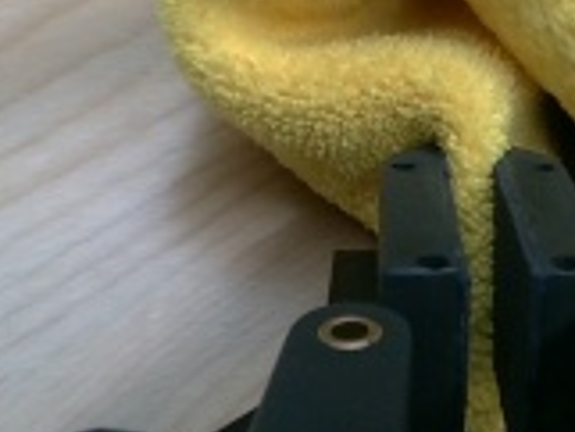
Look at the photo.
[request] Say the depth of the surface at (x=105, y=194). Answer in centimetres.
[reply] approximately 12.0 centimetres
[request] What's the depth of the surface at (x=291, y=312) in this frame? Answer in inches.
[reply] approximately 4.5 inches
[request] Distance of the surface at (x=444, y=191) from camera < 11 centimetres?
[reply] yes
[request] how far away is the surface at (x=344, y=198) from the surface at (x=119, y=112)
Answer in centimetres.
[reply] approximately 4.3 centimetres
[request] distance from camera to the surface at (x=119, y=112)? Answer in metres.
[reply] approximately 0.126 metres
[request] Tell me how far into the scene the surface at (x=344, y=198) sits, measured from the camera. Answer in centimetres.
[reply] approximately 10.3 centimetres
